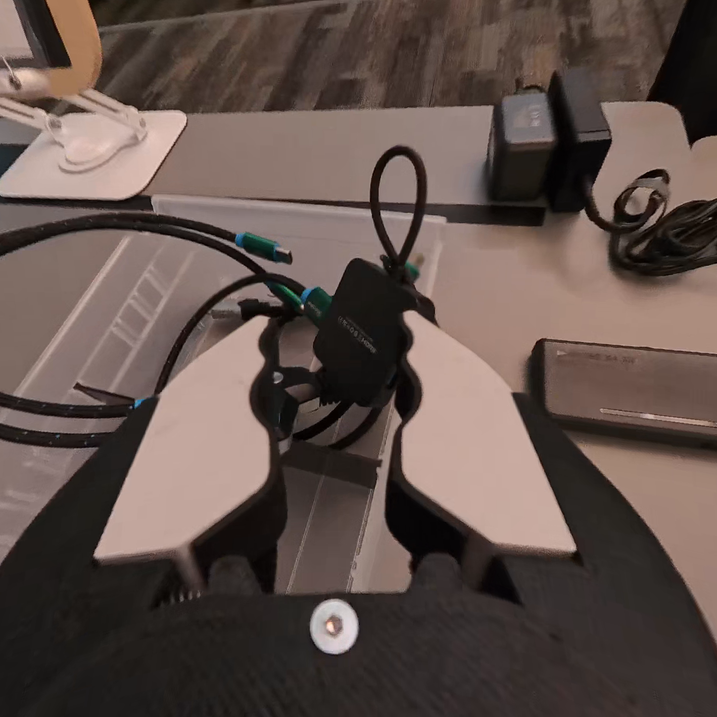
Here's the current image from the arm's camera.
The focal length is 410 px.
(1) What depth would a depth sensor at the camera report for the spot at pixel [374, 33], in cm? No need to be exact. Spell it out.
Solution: one hundred ninety-eight centimetres
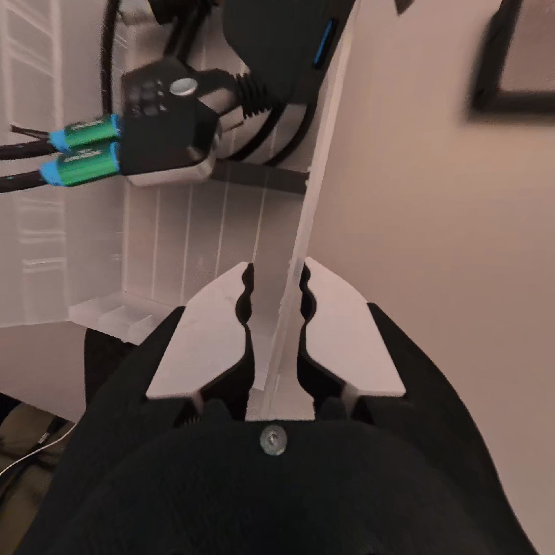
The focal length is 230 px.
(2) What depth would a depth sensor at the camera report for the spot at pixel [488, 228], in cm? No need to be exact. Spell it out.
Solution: sixteen centimetres
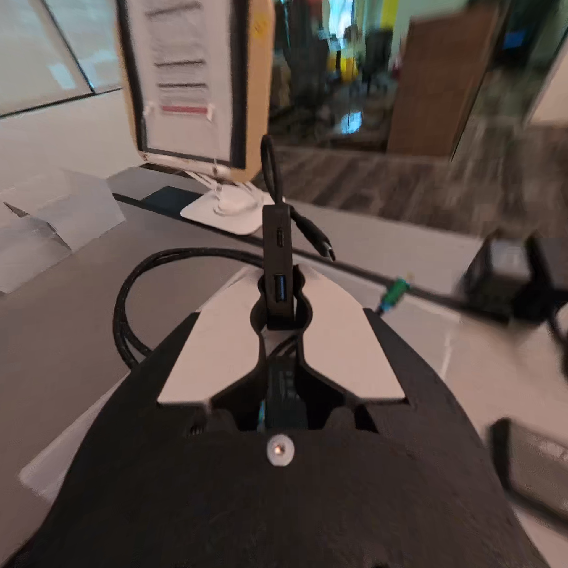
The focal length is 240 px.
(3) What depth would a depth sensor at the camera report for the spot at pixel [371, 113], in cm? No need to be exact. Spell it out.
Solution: two hundred eighty-eight centimetres
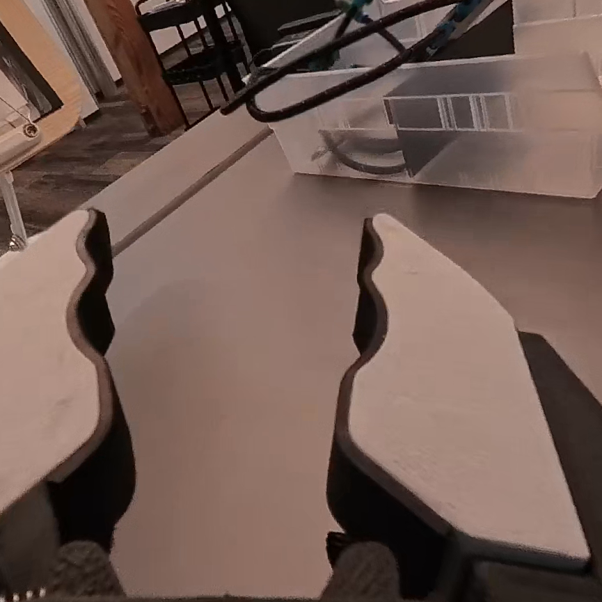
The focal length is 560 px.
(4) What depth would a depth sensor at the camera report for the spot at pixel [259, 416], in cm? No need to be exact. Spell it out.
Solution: thirty-one centimetres
